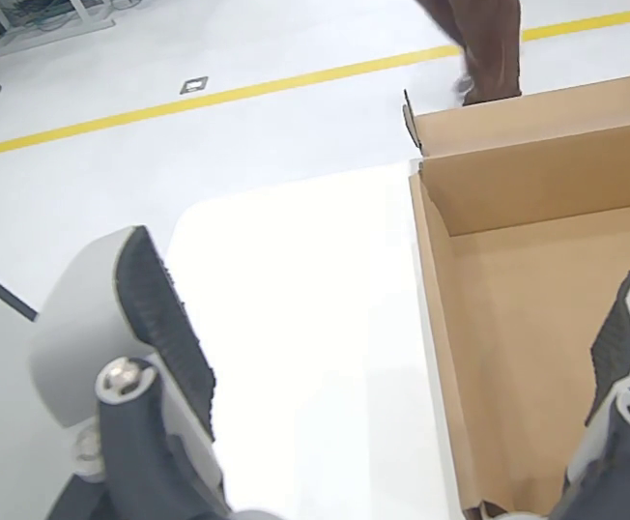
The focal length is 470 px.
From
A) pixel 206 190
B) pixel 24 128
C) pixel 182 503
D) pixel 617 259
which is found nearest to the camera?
pixel 182 503

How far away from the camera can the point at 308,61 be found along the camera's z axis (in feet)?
6.926

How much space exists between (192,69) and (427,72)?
1.221 meters

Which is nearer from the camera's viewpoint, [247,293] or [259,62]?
[247,293]

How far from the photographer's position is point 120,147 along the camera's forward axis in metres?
2.077

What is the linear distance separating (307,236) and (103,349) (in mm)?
320

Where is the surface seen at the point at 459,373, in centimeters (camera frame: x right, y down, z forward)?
(6.9, 5.5, 21.5)

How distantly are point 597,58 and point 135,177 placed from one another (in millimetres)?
1822

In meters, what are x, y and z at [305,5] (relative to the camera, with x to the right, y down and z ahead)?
(-0.054, -1.406, 2.542)

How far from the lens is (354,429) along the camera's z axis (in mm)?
286

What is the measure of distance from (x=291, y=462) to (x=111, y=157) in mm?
2022

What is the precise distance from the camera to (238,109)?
6.600 ft

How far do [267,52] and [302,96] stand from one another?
1.675 ft

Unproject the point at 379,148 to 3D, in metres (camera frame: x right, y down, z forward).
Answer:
(0.222, -0.387, 1.588)

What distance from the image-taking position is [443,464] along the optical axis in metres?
0.257

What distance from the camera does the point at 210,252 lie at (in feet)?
1.379

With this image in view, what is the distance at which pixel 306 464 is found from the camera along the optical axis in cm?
28.0

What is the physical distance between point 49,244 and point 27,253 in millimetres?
85

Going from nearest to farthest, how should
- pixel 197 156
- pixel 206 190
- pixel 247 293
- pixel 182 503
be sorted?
pixel 182 503 < pixel 247 293 < pixel 206 190 < pixel 197 156

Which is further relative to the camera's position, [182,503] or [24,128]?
[24,128]

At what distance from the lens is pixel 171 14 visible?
2967 millimetres

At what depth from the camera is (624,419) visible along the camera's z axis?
0.074 metres

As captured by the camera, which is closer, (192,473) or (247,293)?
(192,473)
